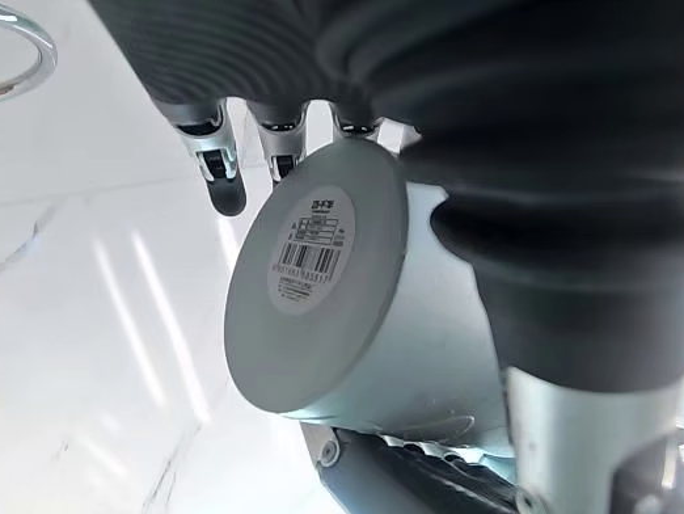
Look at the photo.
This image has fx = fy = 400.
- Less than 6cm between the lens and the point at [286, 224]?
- nope
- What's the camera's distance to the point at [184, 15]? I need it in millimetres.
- roughly 69mm
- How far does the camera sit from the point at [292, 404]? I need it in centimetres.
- roughly 10.3cm
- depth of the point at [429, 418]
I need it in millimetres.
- roughly 110mm
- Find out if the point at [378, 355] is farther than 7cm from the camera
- yep
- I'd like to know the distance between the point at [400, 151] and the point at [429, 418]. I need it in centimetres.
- roughly 7.6cm
